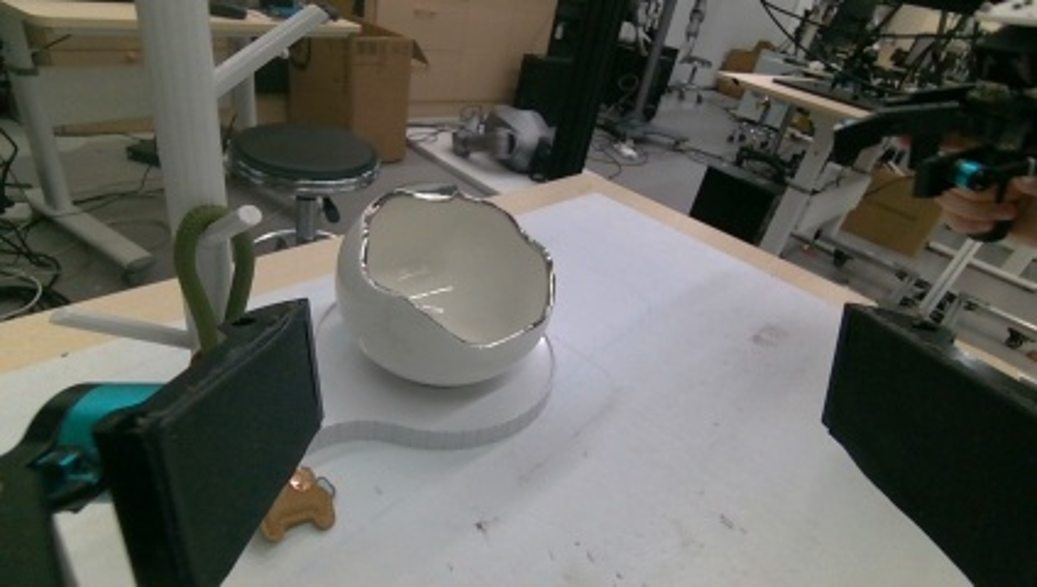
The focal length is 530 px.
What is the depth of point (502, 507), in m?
0.289
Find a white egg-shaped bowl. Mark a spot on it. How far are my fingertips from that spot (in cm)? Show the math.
Where the fingertips would meet: at (563, 328), depth ≈ 11.4 cm
White egg-shaped bowl: at (443, 275), depth ≈ 37.1 cm
Ahead = object depth - fingertip depth = 37.1 - 11.4 = 25.7 cm
Right of the fingertips ≈ -6.2 cm
Down from the fingertips ≈ -2.0 cm
Total distance = √(ahead² + right² + down²) = √(25.7² + (-6.2)² + (-2.0)²) = 26.5 cm
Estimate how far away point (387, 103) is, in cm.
224.1
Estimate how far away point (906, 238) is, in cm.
270.5
